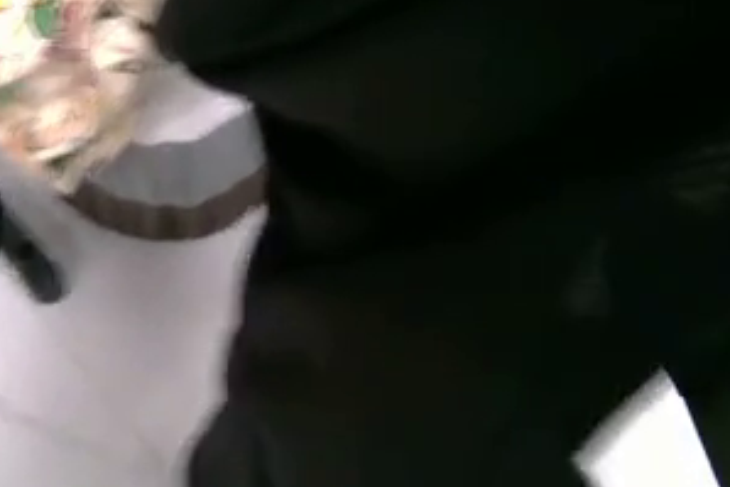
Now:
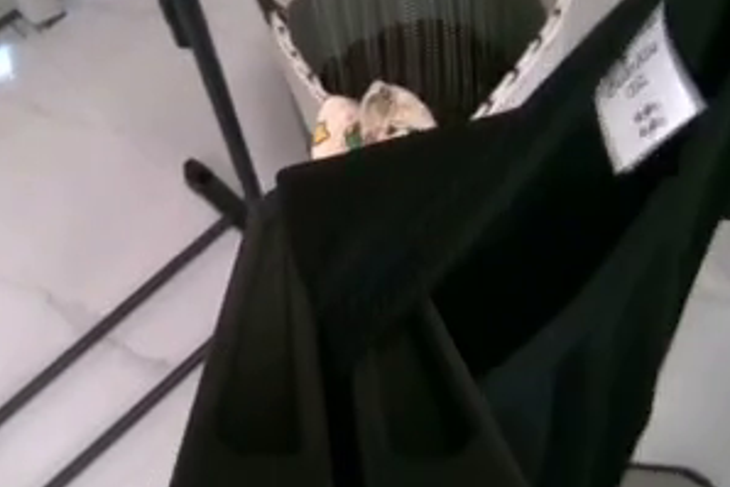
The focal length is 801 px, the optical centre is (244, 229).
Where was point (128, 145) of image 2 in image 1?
out of view
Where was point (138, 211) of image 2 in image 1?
out of view
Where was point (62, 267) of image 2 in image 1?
out of view
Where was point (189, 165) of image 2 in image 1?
out of view
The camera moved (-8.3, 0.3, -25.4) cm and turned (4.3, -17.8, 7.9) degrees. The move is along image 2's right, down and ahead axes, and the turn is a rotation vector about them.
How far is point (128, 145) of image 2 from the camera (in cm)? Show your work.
In image 1: out of view, so can't triangulate
Estimated depth ≈ 137.8 cm
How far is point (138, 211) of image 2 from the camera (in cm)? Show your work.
In image 1: out of view, so can't triangulate
Estimated depth ≈ 130.1 cm
